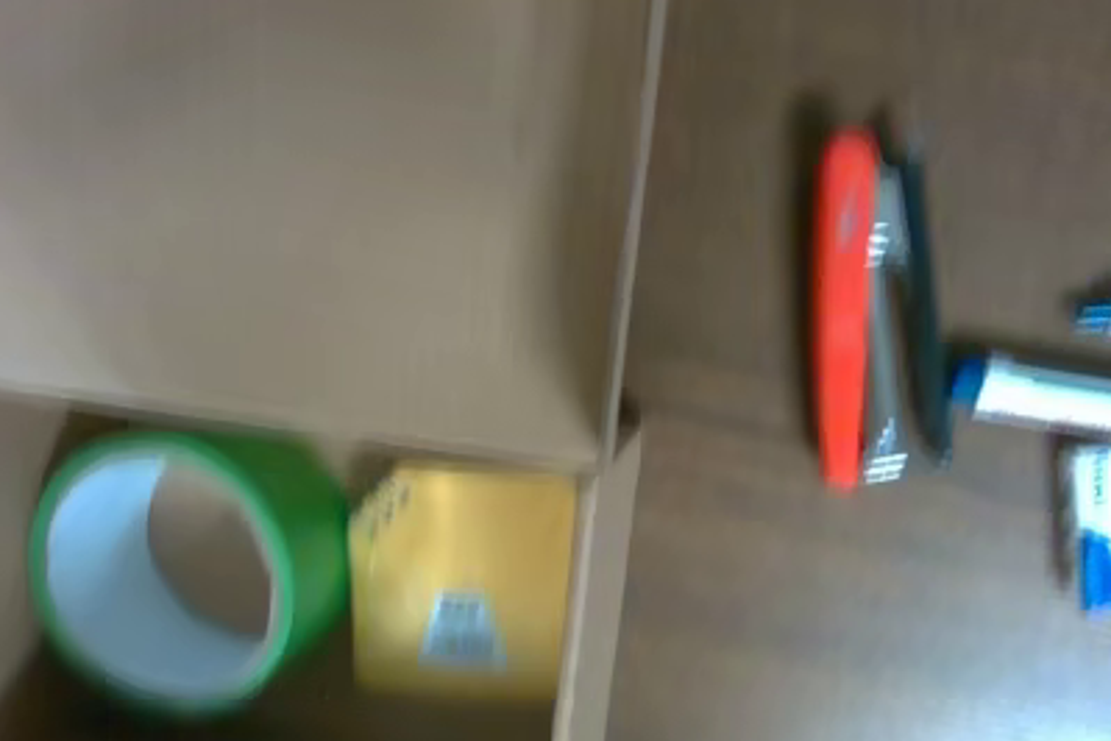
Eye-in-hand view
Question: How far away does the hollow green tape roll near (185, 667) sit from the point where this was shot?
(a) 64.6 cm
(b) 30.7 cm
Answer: b

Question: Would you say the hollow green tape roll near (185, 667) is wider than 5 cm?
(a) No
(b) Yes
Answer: b

